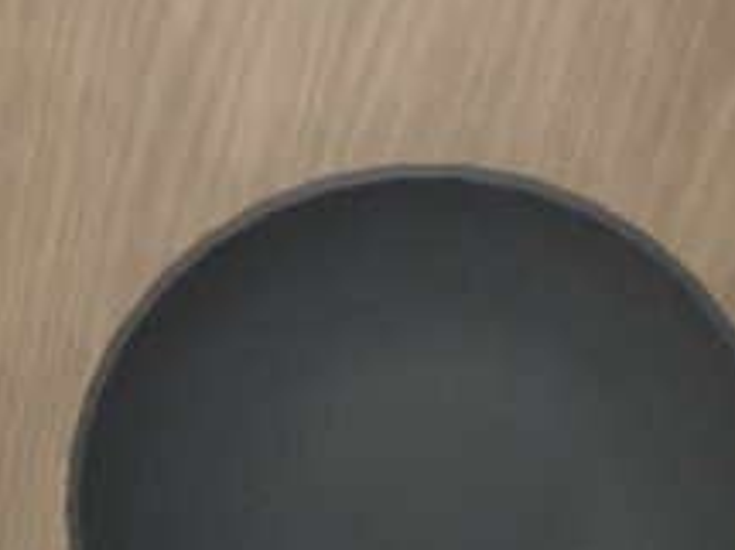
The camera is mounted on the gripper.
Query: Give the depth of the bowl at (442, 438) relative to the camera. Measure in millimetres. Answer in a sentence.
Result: Looking through the camera, the bowl at (442, 438) is about 193 mm away.
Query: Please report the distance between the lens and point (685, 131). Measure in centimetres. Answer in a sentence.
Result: Relative to the camera, point (685, 131) sits at a depth of 19.0 cm.
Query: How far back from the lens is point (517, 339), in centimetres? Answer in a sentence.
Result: The camera sees point (517, 339) at a depth of 18.9 cm.
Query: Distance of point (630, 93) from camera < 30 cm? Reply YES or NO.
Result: YES
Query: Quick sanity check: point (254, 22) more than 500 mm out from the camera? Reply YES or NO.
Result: NO
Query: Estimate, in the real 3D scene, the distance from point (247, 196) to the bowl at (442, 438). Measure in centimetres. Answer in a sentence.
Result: Between point (247, 196) and the bowl at (442, 438), the distance is 8.2 cm.
